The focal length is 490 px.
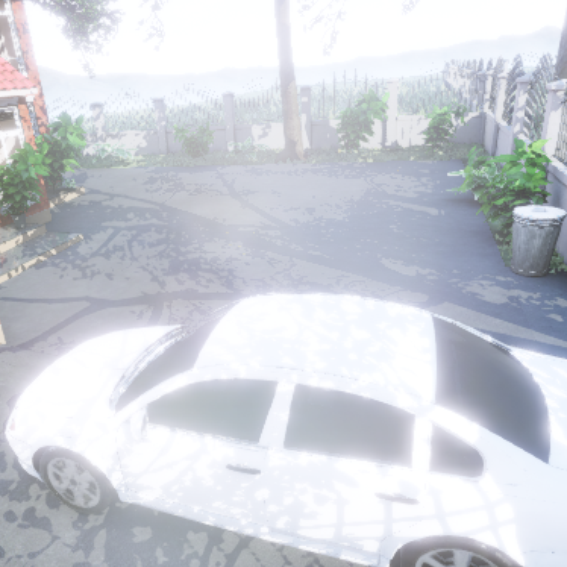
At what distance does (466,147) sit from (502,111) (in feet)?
10.2

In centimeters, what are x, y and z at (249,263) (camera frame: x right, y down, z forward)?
(-66, -38, 883)

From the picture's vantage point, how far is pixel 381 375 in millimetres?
3034

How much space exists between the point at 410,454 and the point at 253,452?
1.06m

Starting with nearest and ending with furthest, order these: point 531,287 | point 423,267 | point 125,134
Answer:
point 531,287 < point 423,267 < point 125,134

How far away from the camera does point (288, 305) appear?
152 inches

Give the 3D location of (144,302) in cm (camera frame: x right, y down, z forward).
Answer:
(-220, 30, 741)

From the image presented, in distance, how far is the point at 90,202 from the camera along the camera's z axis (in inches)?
555

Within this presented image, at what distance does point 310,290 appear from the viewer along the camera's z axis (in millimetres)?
7636

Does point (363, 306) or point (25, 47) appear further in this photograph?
point (25, 47)

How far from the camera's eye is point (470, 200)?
39.5 feet

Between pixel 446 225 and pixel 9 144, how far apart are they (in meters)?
10.6

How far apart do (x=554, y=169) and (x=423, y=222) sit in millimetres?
2435

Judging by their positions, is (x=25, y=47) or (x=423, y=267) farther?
(x=25, y=47)

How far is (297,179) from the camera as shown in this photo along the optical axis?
607 inches

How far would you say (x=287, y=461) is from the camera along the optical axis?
9.93 feet

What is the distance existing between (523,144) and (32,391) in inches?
347

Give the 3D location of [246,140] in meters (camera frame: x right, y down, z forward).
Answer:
(-1.56, -5.70, 19.22)

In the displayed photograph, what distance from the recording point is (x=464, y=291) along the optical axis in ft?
24.3

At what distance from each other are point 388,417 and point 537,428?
3.86 ft

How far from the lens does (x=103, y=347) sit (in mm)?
4402

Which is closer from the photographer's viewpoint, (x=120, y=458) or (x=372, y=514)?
(x=372, y=514)

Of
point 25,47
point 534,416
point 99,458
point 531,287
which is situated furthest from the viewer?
point 25,47
